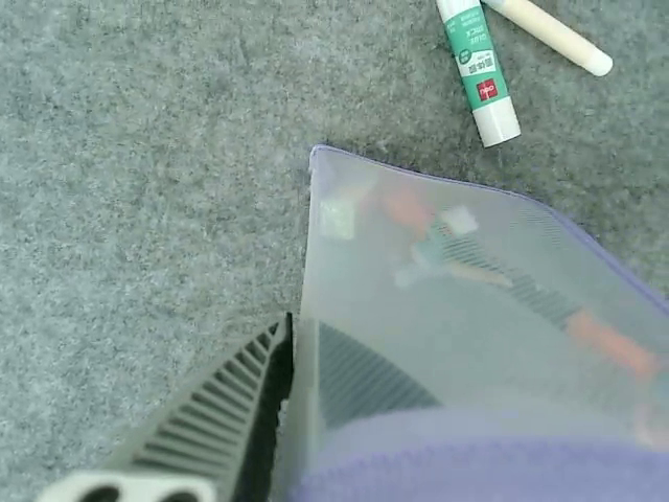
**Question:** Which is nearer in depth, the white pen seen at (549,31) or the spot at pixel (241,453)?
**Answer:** That's the spot at pixel (241,453).

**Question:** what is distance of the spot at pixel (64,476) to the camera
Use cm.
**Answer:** 24 cm or so.

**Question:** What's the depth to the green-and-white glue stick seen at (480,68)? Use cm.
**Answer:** That's 24 cm.

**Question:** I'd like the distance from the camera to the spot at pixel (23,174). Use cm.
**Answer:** I'd estimate 23 cm.

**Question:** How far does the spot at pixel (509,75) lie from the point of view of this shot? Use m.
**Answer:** Somewhere near 0.26 m.

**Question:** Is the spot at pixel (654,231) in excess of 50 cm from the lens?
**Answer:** no

